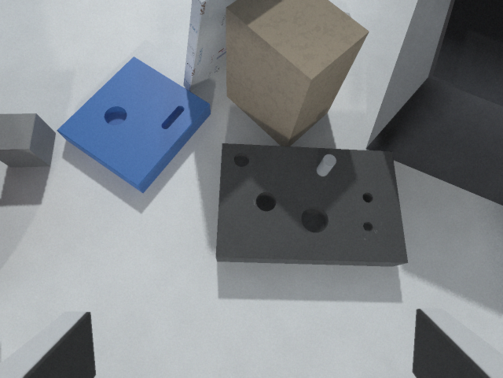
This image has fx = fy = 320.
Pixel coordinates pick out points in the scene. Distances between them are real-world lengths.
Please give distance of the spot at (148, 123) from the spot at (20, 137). 6cm
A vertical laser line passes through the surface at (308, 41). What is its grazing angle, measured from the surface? 90°
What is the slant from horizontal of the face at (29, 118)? 0°
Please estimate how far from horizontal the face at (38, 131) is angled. 90°
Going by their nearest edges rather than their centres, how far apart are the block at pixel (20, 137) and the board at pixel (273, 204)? 10cm
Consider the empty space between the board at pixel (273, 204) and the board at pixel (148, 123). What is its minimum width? 2cm
